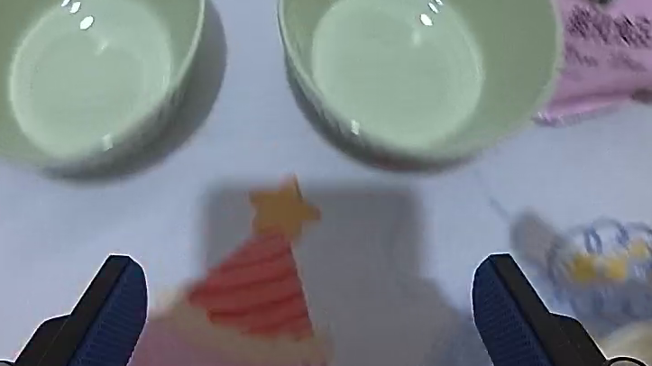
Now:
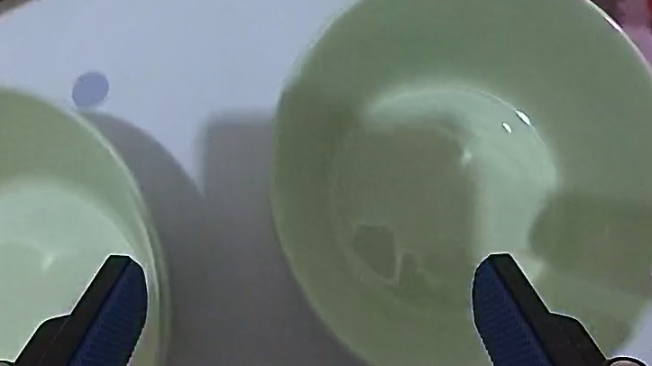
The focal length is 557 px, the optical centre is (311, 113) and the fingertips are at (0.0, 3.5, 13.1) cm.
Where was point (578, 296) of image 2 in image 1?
[472, 134]
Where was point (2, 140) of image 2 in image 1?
out of view
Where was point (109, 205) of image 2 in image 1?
[162, 16]
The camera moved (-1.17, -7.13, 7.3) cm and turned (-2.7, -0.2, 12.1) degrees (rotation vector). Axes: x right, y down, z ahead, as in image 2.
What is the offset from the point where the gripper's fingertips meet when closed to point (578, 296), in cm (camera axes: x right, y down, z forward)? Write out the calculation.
In image 1: (472, 134)
Lens distortion: too large to triangulate
Estimated depth ~ 14.9 cm
Right of the camera ~ 8.1 cm
Down from the camera ~ 5.5 cm
Offset = (right, down, depth) - fingertips = (8.1, 5.5, 14.9) - (0.0, 3.5, 13.1) = (8.1, 2.0, 1.8) cm
If I closed now, would that point be between the fingertips? no
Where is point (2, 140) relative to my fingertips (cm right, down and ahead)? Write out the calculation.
In image 1: out of view, so can't triangulate
Estimated depth ~ 14.9 cm
Right of the camera ~ -9.3 cm
Down from the camera ~ 0.8 cm
Offset = (right, down, depth) - fingertips = (-9.3, 0.8, 14.9) - (0.0, 3.5, 13.1) = (-9.3, -2.7, 1.8) cm
If I closed now, would that point be between the fingertips? no
